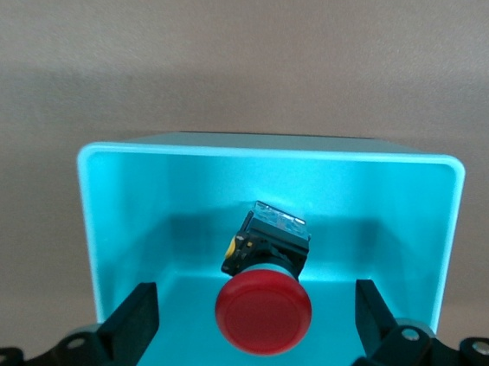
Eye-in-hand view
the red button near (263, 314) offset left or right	0.4 cm to the right.
